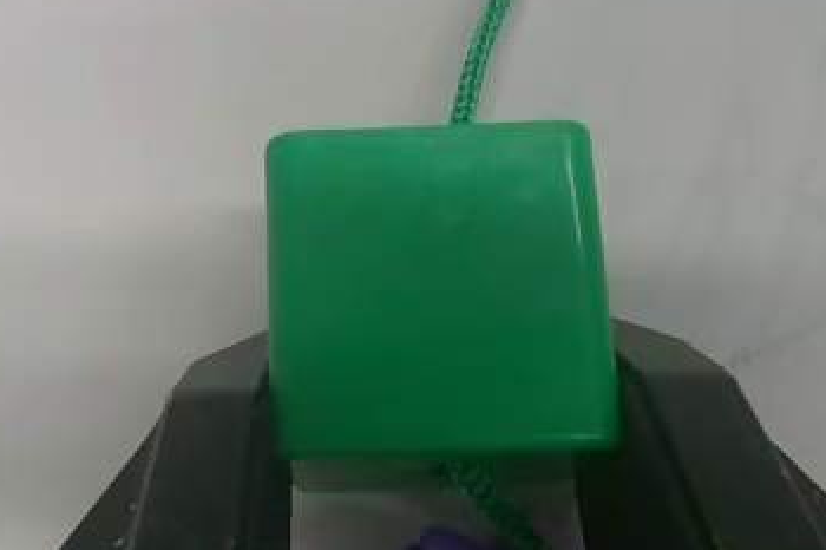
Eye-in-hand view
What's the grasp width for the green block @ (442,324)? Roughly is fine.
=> 0.03 meters
